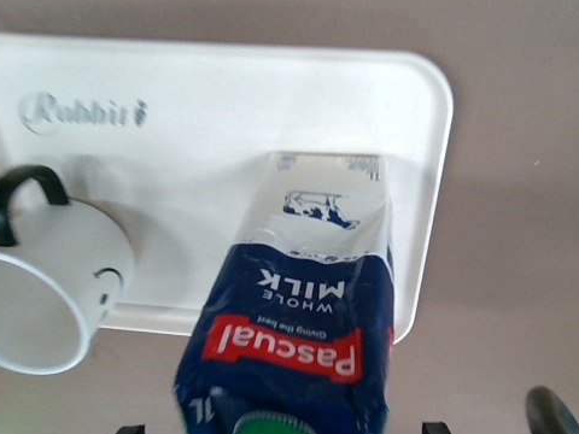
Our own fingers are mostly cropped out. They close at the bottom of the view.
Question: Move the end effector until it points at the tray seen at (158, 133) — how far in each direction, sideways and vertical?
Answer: left 9.1 cm and up 12.7 cm

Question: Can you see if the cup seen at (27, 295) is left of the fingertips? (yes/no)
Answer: yes

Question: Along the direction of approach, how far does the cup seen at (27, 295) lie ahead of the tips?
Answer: 16.7 cm

